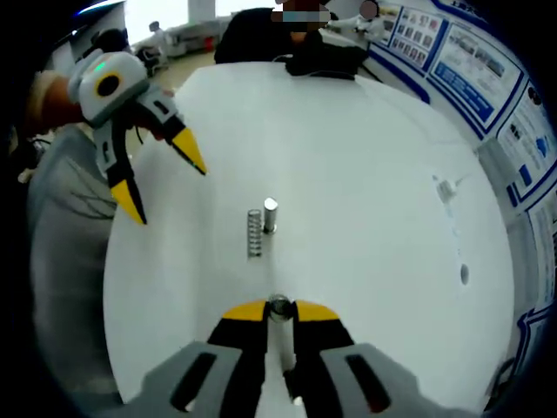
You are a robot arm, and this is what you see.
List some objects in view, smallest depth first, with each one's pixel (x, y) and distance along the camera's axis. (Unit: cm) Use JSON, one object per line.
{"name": "silver metal cylinder", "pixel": [271, 206], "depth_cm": 15.4}
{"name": "metal spring", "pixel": [254, 217], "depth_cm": 20.7}

